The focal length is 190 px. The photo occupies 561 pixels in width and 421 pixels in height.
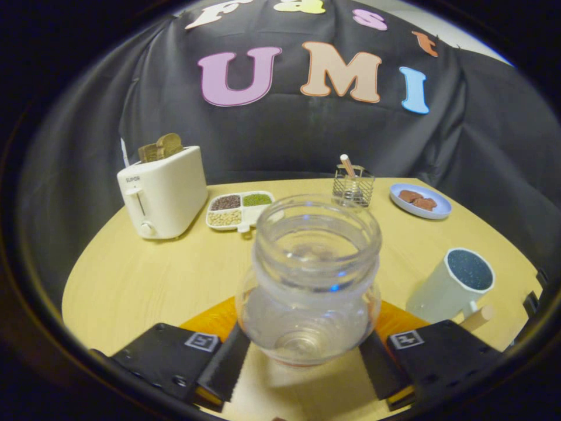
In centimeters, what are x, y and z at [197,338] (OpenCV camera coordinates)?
(-4.3, 6.8, 6.5)

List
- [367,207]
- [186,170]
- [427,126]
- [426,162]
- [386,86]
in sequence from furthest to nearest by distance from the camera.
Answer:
[426,162] > [427,126] > [386,86] > [367,207] > [186,170]

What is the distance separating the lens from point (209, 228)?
36.4 centimetres

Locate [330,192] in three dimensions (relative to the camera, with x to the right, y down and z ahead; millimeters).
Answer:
(134, -56, 503)

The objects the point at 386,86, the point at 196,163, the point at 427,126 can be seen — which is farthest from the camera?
the point at 427,126

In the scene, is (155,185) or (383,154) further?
(383,154)

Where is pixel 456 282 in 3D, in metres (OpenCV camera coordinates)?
(0.157, 0.075, 0.106)

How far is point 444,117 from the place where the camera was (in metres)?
0.595

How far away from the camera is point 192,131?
1.884 ft

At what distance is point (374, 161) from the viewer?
0.720 metres

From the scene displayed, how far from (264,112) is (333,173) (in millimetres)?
386

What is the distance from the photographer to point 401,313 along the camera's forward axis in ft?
0.281

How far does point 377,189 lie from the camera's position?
57.5 cm

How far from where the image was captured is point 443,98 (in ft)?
1.764

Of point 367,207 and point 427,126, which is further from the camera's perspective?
point 427,126

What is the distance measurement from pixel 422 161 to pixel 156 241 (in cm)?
107.5

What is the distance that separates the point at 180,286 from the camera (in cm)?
22.9

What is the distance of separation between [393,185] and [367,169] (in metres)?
0.247

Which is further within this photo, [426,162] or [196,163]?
[426,162]

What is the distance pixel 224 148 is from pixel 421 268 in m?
0.693

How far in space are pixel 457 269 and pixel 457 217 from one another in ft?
1.246

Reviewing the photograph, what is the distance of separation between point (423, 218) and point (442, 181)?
2.158ft

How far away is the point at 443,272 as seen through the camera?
0.129m
